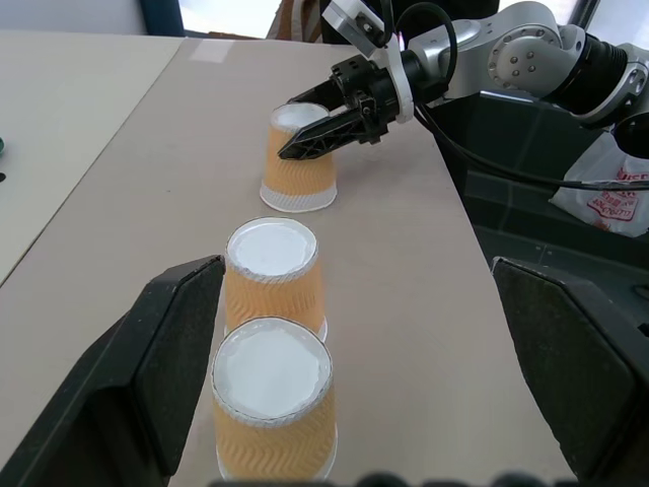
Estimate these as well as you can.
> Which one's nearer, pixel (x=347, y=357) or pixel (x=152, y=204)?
pixel (x=347, y=357)
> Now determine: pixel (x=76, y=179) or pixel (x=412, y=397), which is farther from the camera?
pixel (x=76, y=179)
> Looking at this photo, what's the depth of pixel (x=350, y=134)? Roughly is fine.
~34 cm
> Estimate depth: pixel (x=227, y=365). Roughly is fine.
~17 cm
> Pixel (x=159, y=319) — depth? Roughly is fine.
~7 cm
